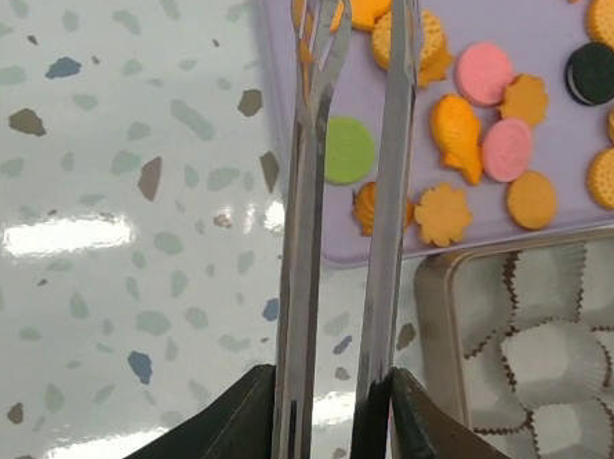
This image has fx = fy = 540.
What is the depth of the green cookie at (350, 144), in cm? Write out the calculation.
Actual span ≈ 4.4 cm
Edge pixels: (350, 117), (350, 184)
Span in pixels = 184 - 117 = 67 px
Depth = focal length * actual span / span in pixels = 540 * 4.4 / 67 = 35.5 cm
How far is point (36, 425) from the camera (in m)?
0.318
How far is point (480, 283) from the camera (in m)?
0.377
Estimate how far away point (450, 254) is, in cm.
35.7
